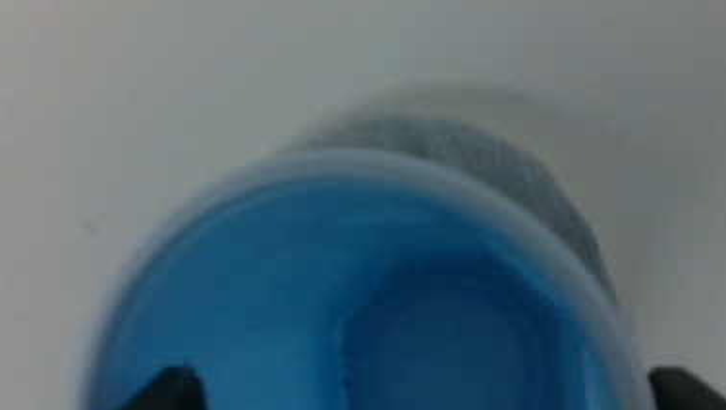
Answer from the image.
How far is the cup near (389, 370) from me, looking through this camera? Roughly is fine.
179mm.
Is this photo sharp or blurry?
The photo is blurry, with soft edges throughout.
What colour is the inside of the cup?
Blue
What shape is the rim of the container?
The rim is round, with its lower part cut off by the edge of the photo.
